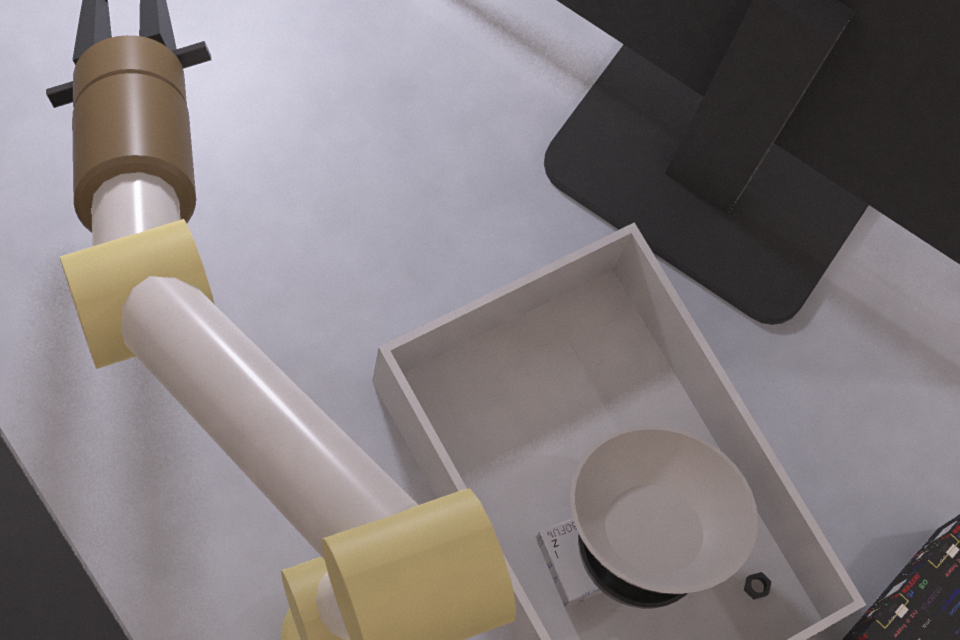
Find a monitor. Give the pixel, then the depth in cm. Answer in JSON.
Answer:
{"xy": [759, 91], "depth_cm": 118.6}

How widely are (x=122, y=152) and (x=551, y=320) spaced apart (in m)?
0.413

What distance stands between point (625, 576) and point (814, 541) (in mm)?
142

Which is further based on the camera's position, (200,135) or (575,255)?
(200,135)

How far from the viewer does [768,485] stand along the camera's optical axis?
4.065ft

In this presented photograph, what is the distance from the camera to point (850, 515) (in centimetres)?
129.0

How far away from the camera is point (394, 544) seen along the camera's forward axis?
771 mm

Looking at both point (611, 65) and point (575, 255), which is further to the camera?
point (611, 65)

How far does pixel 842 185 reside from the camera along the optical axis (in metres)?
1.272

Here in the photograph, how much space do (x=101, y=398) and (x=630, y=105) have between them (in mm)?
443

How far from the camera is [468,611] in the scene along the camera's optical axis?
773 millimetres

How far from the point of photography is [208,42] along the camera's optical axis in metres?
1.356

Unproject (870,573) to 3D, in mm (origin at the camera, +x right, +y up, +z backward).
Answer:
(272, -177, -1278)

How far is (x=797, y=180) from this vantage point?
1.362 m

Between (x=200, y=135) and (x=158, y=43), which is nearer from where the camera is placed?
(x=158, y=43)

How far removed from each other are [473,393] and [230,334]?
40.8 cm

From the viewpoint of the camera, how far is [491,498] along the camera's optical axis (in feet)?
4.141

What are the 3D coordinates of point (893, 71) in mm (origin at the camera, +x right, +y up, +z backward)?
(255, 153, -1130)

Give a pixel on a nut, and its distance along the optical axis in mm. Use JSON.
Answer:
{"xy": [763, 580], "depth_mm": 1259}
